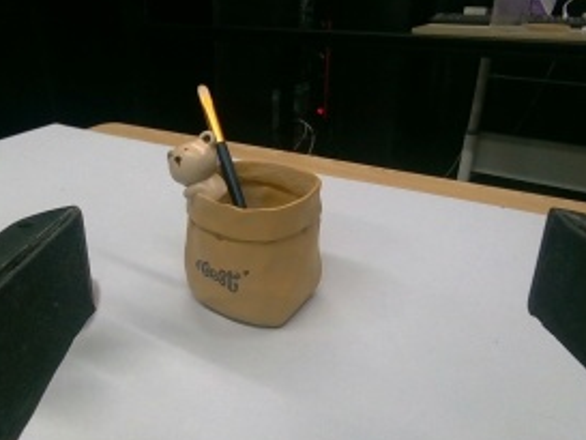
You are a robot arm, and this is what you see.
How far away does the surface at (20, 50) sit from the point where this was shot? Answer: I'd say 49 in.
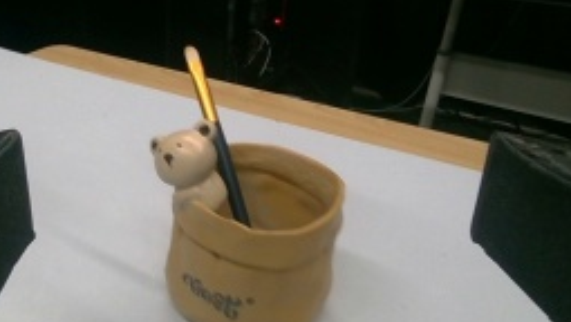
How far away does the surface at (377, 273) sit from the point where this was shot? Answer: I'd say 12 in.
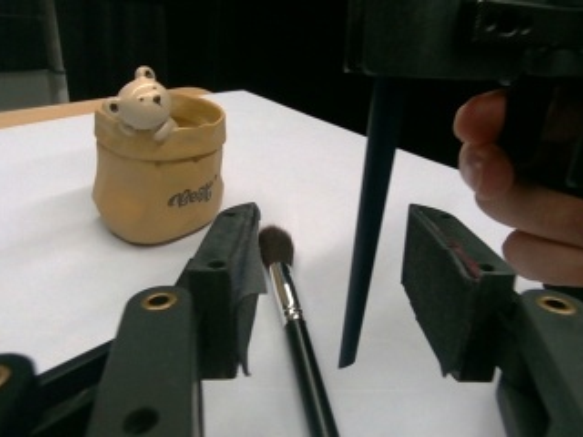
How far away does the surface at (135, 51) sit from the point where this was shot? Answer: I'd say 78 in.
